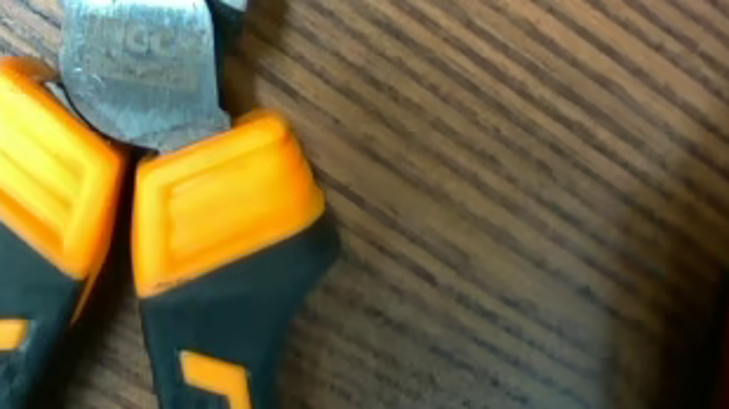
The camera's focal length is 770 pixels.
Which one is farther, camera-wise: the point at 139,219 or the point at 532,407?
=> point at 532,407
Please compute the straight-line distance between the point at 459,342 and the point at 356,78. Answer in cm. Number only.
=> 3.4
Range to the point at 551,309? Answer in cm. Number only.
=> 9.6
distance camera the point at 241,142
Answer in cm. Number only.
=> 6.8
